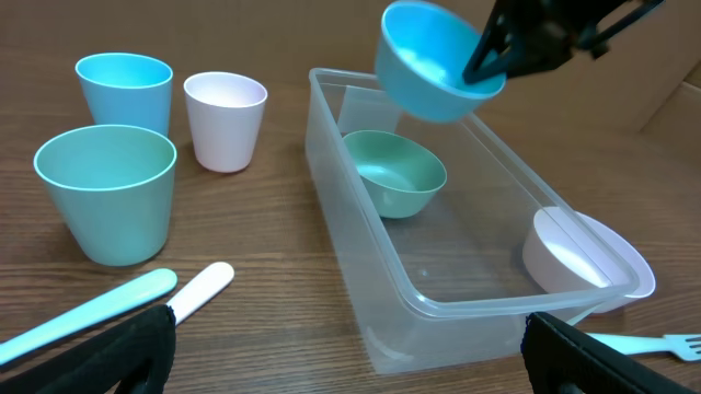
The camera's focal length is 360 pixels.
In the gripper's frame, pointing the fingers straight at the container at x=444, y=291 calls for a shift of 3.3 inches right and 5.8 inches down.
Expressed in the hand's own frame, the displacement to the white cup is 5.2 inches left, 0.2 inches up and 12.1 inches forward.
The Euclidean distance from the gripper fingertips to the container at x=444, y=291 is 9.8 inches.
